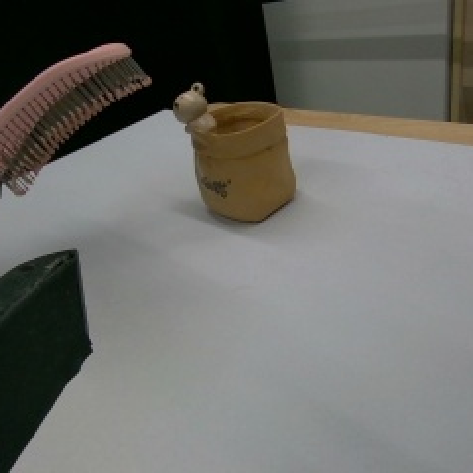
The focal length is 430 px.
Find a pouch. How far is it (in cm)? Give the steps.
Pixel: (243, 164)
Edge pixels: (197, 169), (288, 154)
Apparent size = √((288 - 197)² + (169 - 154)²) = 92 px
Physical size ≈ 7.3 cm
Depth = focal length · physical size / apparent size = 430 · 7.3 / 92 = 34.1 cm
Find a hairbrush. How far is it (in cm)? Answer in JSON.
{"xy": [48, 97], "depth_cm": 25.0}
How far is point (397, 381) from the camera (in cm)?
19.9
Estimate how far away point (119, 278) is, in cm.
31.9
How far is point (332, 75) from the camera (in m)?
1.626
